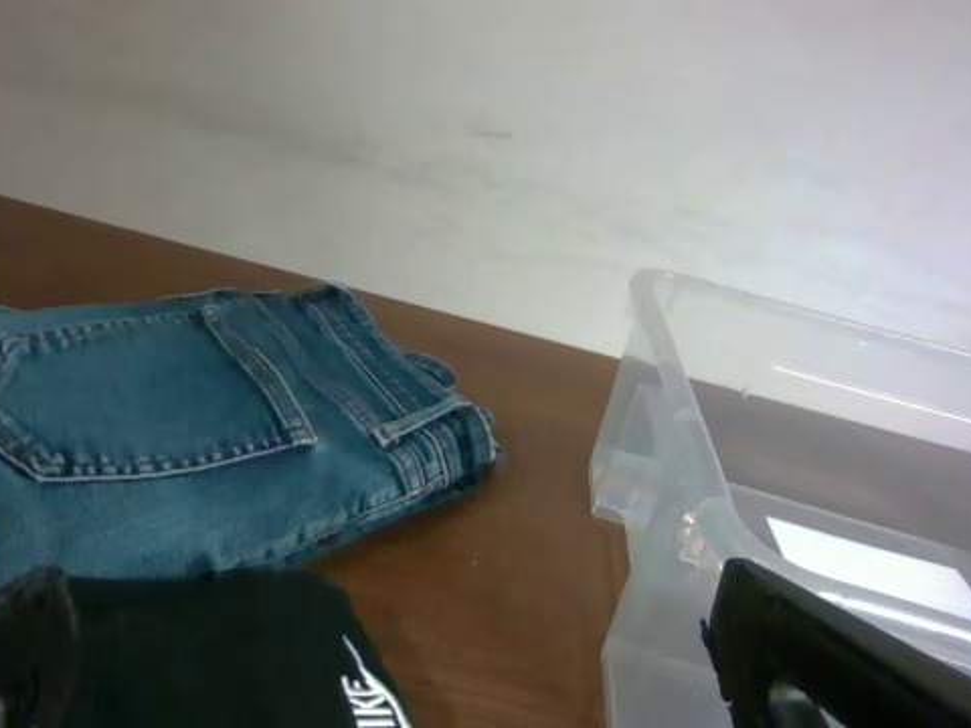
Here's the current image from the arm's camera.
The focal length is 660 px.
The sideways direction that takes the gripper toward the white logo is left.
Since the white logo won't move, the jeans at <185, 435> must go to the right in the image to meet it.
